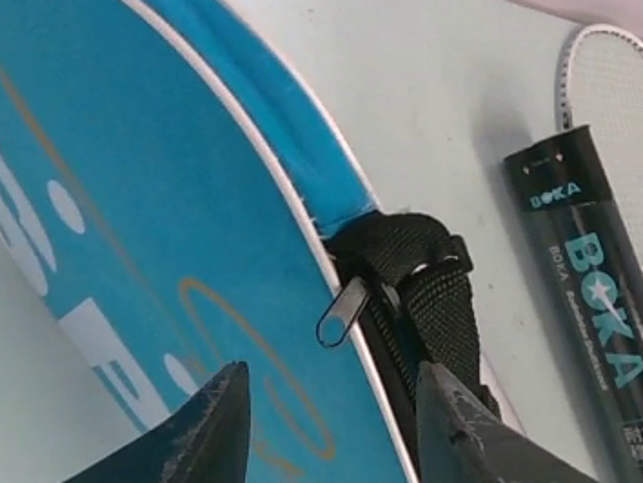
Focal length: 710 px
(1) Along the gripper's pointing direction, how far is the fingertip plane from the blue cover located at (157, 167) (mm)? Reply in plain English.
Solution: Along the tool axis, the blue cover located at (157, 167) sits beyond the tool tip by 73 millimeters.
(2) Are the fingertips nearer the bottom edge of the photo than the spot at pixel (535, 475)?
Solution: No.
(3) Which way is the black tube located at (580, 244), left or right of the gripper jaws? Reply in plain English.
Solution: The black tube located at (580, 244) is positioned to the gripper's right.
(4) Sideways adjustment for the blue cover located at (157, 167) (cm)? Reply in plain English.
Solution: The TCP must translate sideways to align with the blue cover located at (157, 167), by 5.0 centimeters to the left.
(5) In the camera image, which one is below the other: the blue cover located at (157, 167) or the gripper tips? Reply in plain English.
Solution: The gripper tips appear below the blue cover located at (157, 167) in the camera image.
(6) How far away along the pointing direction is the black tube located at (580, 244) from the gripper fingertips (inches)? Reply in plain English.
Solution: The gripper's remaining advance to be level with the black tube located at (580, 244) is 10.6 inches.
